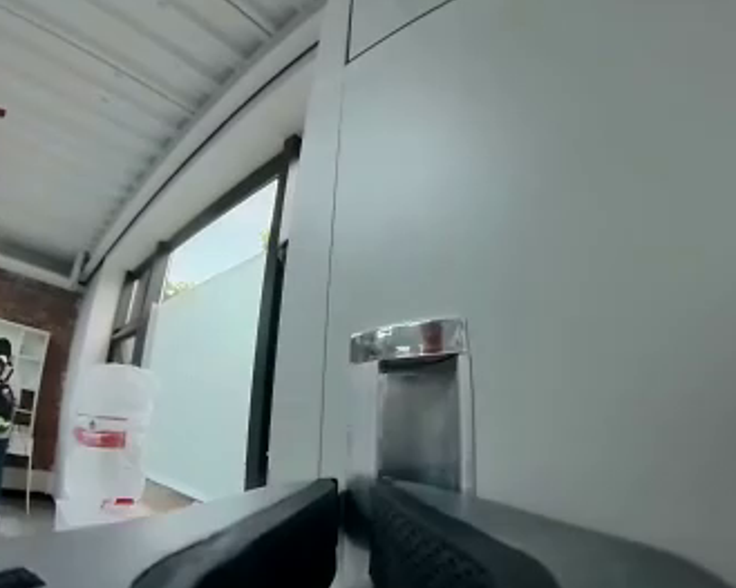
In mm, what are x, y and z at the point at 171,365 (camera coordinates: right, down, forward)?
(-1286, 460, 1970)

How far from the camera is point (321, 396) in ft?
0.420

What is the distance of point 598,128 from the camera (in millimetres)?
105

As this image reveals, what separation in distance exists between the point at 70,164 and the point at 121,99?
0.881 m

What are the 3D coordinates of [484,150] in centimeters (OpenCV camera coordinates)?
(4.5, -5.5, 12.2)

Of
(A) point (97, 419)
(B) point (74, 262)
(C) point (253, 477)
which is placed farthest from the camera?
(B) point (74, 262)

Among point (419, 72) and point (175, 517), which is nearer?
point (175, 517)

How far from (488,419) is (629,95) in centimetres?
11.1

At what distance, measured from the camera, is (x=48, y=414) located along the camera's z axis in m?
2.685

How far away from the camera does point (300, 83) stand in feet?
4.587

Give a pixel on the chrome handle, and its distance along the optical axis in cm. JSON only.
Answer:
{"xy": [408, 347], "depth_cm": 11.4}

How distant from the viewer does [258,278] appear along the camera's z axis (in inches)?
62.70

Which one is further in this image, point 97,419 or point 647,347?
point 97,419

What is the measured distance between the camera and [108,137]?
1.830 meters

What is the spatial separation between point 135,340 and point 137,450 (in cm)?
195.0

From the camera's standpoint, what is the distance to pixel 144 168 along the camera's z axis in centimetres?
218.2

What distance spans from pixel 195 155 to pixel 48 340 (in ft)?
10.101

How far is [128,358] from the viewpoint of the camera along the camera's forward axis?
2567 millimetres
